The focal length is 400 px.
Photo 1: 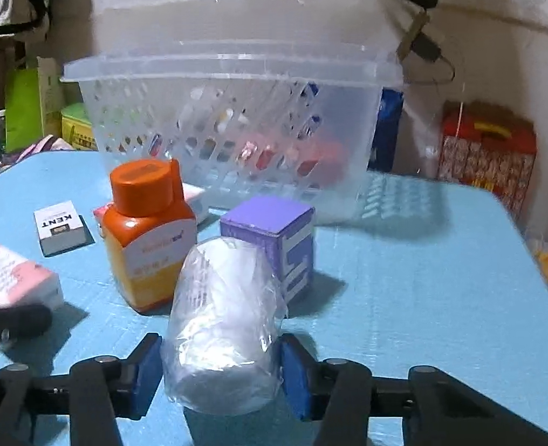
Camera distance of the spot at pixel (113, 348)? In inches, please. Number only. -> 7.5
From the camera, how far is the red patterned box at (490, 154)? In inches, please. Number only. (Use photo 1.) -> 35.1
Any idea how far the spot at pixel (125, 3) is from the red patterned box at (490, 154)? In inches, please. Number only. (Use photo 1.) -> 42.7
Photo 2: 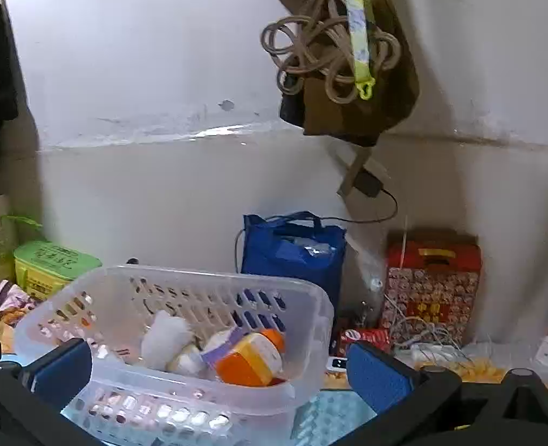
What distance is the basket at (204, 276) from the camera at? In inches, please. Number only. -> 17.1
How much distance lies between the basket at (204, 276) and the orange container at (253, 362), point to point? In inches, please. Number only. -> 4.6
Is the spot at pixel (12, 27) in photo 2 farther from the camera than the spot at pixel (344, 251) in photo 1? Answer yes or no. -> yes
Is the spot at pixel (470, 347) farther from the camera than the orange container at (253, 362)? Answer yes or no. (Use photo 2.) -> yes
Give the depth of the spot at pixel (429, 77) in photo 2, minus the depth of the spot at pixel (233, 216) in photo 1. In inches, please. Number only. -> 26.7
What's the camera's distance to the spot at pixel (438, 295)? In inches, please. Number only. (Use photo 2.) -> 38.6
